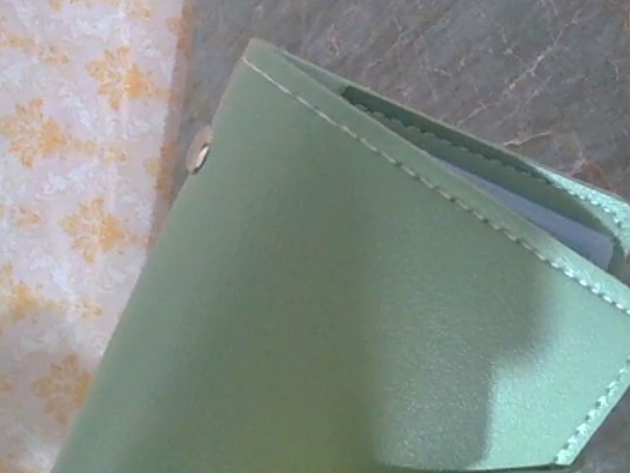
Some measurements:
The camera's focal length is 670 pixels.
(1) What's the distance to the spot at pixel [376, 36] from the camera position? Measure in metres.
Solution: ~0.368 metres
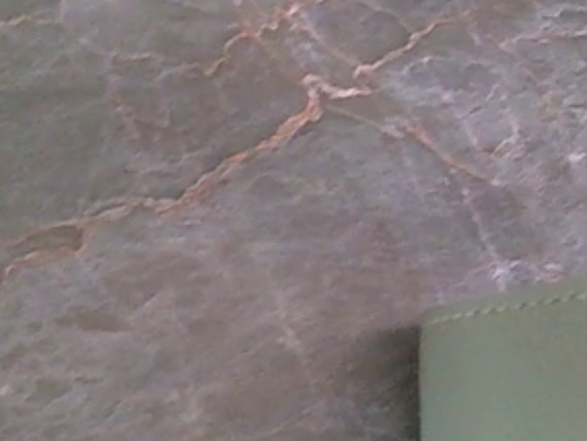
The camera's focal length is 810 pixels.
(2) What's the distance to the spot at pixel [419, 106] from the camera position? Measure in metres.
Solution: ~0.173 metres
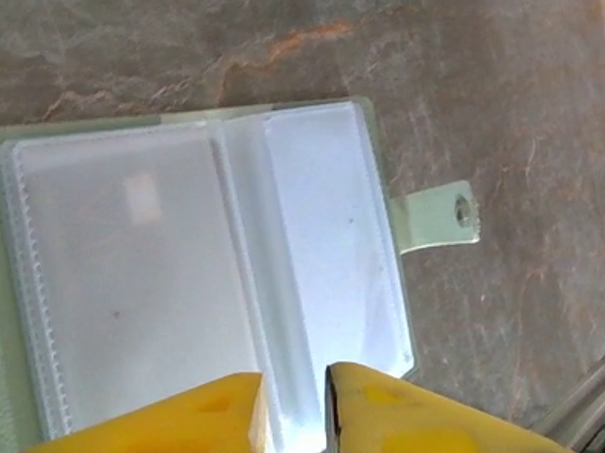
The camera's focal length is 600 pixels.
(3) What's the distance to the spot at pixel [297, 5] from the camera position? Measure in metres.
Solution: ~0.201 metres
